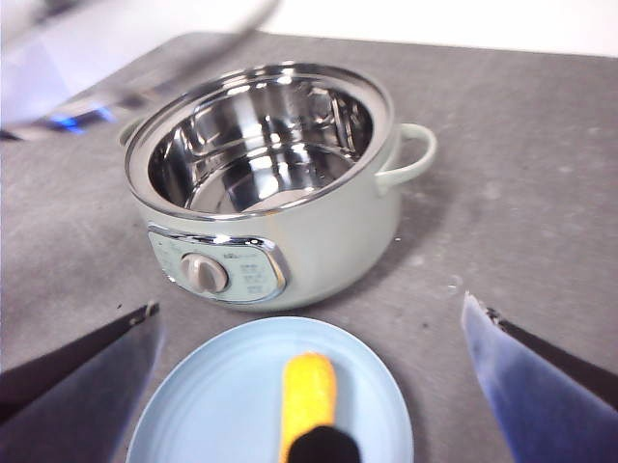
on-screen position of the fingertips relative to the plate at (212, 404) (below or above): above
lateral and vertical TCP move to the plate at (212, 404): left 82 millimetres, down 183 millimetres
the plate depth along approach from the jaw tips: 158 millimetres
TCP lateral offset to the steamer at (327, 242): right 9 millimetres
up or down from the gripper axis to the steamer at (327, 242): down
